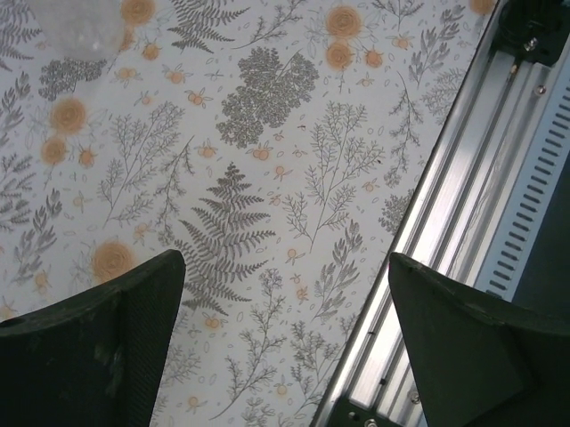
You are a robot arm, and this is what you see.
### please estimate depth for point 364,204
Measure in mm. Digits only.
368

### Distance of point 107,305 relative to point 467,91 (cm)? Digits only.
41.6

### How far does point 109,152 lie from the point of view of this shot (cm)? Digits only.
37.9

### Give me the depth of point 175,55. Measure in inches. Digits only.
15.4

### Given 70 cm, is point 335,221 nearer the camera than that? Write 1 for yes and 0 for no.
1

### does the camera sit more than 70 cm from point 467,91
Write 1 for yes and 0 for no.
0

